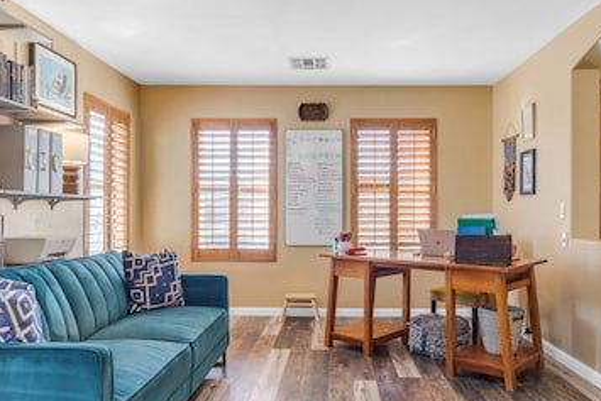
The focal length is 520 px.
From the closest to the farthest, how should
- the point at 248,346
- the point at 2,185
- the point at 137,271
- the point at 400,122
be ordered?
the point at 2,185
the point at 137,271
the point at 248,346
the point at 400,122

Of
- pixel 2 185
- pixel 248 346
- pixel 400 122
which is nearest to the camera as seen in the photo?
pixel 2 185

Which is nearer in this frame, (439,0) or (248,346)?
(439,0)

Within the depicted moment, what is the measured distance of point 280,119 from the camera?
5472 mm

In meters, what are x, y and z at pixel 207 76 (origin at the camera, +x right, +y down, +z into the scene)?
(-0.91, -1.22, 5.20)

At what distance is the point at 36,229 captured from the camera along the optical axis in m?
3.55

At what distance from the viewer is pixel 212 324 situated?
3327mm

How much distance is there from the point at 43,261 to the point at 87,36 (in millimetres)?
1870

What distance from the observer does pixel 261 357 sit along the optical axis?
401 centimetres

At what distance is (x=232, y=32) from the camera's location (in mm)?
3878

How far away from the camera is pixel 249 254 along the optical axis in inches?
216

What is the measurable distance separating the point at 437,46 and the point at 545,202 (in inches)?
59.2

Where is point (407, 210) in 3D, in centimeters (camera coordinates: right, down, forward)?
(113, 11, 541)

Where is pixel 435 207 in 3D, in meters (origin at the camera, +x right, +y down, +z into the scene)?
(1.43, 0.07, 5.39)

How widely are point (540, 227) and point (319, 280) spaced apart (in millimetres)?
2283

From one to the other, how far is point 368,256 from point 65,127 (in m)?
2.50

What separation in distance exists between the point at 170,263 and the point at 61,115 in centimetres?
119

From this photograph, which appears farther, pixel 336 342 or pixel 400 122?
pixel 400 122

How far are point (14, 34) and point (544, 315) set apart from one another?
13.9 feet

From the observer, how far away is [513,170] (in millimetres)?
4701

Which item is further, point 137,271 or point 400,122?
point 400,122

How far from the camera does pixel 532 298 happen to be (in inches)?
140

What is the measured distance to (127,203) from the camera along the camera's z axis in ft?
16.9
